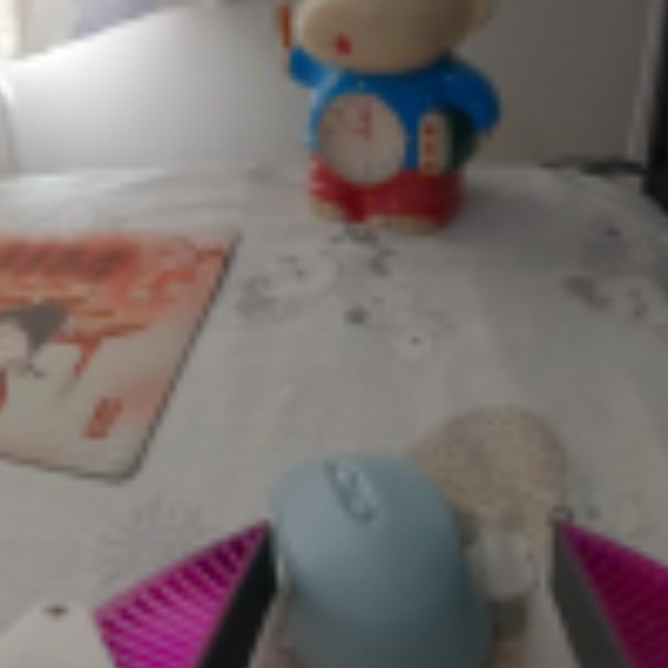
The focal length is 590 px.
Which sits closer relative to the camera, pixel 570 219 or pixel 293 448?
pixel 293 448

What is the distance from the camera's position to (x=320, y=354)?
0.973ft

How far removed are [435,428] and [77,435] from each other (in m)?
0.17

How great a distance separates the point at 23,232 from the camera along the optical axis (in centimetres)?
41.8

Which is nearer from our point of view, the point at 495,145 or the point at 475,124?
the point at 475,124

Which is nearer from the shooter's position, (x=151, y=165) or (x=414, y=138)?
(x=414, y=138)

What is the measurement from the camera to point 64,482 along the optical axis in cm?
23.3

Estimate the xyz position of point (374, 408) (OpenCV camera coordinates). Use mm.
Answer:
(18, 34, 266)

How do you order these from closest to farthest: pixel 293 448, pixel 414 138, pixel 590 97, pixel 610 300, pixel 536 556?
1. pixel 536 556
2. pixel 293 448
3. pixel 610 300
4. pixel 414 138
5. pixel 590 97

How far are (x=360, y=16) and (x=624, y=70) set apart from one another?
0.46 m

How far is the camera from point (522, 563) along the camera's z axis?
7.79 inches

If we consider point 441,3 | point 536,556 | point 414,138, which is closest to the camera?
point 536,556

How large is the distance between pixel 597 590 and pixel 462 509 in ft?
0.37

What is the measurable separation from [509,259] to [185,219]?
230 millimetres

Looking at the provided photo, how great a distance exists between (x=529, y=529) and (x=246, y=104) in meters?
0.64

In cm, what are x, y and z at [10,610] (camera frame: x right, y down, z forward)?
(-12.9, 10.6, 18.1)

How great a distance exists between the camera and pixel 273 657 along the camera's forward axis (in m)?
0.17

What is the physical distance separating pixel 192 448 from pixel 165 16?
0.61 m

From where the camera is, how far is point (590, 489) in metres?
0.22

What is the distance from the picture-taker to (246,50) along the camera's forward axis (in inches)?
25.87

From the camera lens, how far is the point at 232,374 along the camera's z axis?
0.940ft

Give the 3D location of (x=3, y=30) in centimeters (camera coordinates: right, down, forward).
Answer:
(-41.4, -35.0, 55.3)

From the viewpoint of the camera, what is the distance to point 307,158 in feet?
2.40
